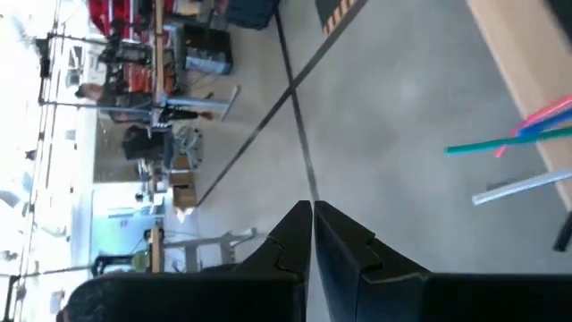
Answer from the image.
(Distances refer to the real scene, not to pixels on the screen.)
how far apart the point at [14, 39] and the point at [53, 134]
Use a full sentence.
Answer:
In the real scene, the point at [14, 39] and the point at [53, 134] are separated by 0.86 metres, point to point.
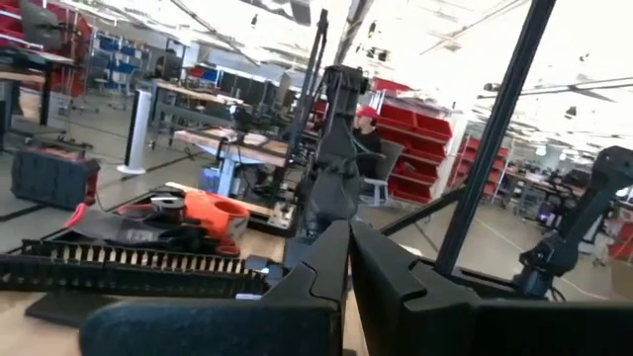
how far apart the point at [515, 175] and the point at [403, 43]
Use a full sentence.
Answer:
In the real scene, the point at [515, 175] and the point at [403, 43] are separated by 2.08 metres, point to point.
